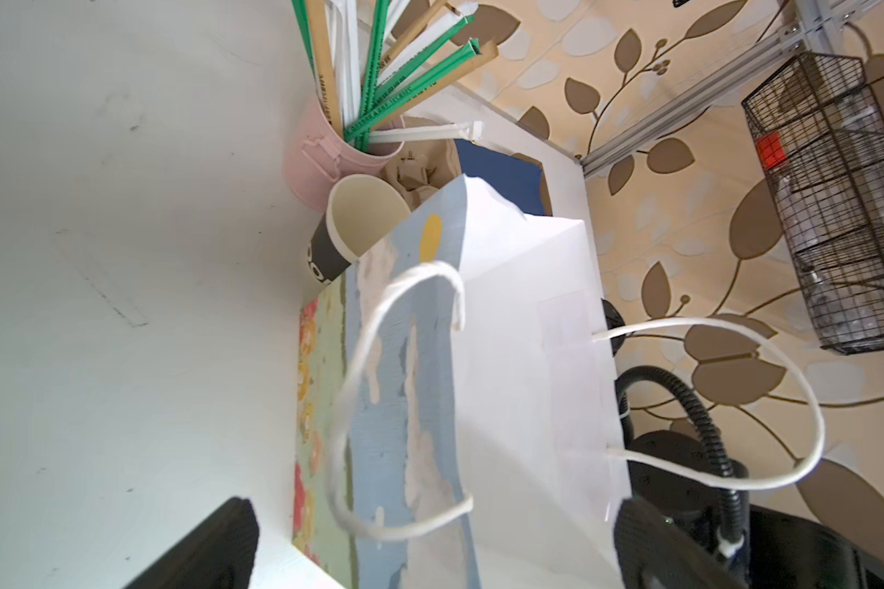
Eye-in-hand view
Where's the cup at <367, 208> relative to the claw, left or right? Left
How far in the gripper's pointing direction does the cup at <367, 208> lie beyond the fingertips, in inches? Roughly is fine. 11 in
